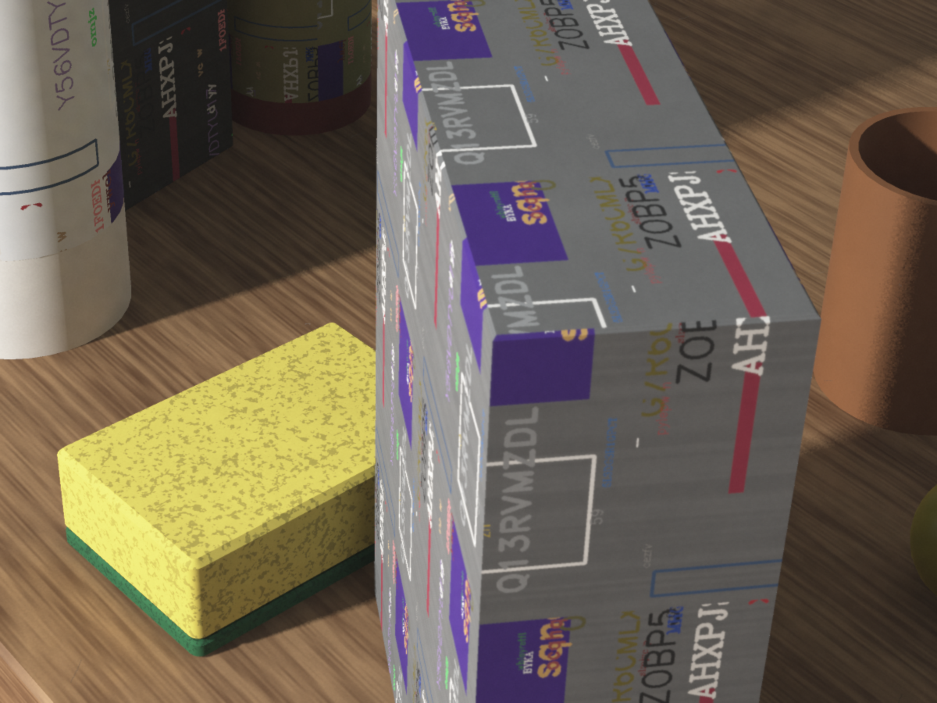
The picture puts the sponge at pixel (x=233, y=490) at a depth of 22 inches.
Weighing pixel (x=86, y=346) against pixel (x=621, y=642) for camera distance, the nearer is pixel (x=621, y=642).
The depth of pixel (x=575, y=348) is 14 inches.
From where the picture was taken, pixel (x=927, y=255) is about 24 inches away.
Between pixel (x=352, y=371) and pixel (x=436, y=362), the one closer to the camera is pixel (x=436, y=362).
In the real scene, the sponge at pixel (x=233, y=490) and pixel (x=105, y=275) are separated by 6 inches, point to point.
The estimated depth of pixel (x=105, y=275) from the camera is 27 inches.
